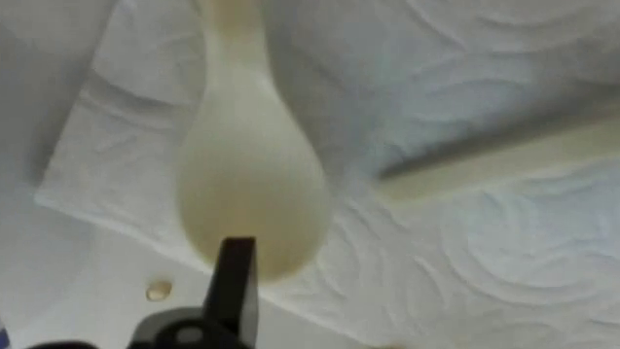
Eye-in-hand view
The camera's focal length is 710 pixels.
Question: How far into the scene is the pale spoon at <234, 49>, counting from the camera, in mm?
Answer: 154 millimetres

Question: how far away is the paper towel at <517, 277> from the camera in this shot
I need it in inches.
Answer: 7.2 inches

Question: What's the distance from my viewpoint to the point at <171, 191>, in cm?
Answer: 17.5 centimetres

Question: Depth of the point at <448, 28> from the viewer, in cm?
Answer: 15.0 centimetres

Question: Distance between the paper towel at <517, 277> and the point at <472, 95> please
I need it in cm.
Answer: 5.3 centimetres

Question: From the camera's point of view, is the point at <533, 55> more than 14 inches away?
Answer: No

